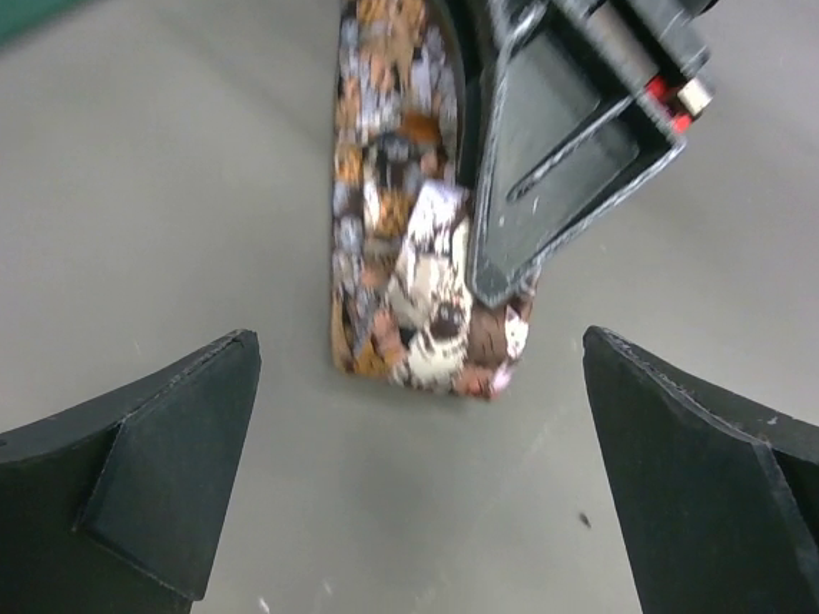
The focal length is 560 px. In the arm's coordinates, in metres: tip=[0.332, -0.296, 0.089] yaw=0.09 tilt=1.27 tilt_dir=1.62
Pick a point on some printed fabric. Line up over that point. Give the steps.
Printed fabric: at (410, 327)
Going straight down, the gripper lands at: (402, 380)
Offset right in the picture: about 0.000 m
Offset up in the picture: about 0.013 m
Picture right, in the arm's axes = (cos(yaw), sin(yaw)) = (cos(0.09), sin(0.09)) = (0.996, 0.090)
Picture up, in the arm's axes = (-sin(yaw), cos(yaw)) = (-0.090, 0.996)
Move = offset right * picture right + offset up * picture up = 0.000 * (0.996, 0.090) + 0.013 * (-0.090, 0.996) = (-0.001, 0.013) m
Target = tip + move = (0.332, -0.296) + (-0.001, 0.013) = (0.331, -0.283) m
Distance to move = sqrt((-0.001)^2 + 0.013^2) = 0.013 m
Lined up to begin with (within 0.02 m)? 0.013 < 0.02, so yes
